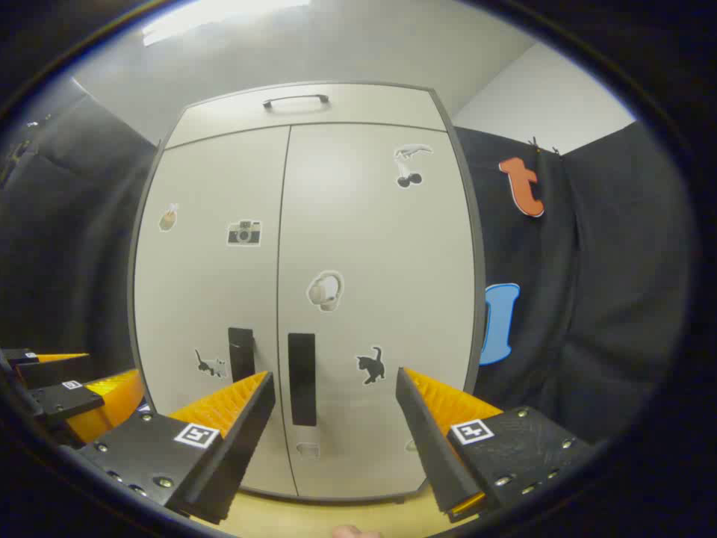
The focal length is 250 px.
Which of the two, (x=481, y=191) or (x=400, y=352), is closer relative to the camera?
(x=400, y=352)

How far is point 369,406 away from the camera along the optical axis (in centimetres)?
22.4

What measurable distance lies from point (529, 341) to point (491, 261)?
0.873ft

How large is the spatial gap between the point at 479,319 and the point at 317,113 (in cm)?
34.9

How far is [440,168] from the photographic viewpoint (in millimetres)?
254

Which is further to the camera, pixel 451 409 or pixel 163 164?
pixel 163 164

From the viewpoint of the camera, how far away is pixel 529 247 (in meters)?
0.525

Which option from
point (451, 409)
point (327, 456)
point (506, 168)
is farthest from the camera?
point (506, 168)

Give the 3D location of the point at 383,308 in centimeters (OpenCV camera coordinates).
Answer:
(2.5, 4.5, 23.6)

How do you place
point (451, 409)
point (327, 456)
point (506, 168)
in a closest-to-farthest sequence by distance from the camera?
point (451, 409) < point (327, 456) < point (506, 168)

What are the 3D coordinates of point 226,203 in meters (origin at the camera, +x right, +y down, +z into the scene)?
(-0.151, -0.088, 0.242)

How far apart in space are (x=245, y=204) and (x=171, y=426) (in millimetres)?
250

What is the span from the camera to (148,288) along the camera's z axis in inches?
8.88

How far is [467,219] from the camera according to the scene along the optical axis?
24.7 centimetres

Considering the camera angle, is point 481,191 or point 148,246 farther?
point 481,191

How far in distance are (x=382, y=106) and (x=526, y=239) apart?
518 mm

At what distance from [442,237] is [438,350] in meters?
0.133

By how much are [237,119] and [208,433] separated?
0.395 metres

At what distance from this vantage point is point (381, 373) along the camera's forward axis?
0.747 ft

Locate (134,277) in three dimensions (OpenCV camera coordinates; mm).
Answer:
(-314, 11, 230)

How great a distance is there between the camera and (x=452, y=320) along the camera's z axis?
0.768ft

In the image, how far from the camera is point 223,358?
220 millimetres

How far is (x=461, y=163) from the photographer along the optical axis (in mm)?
255
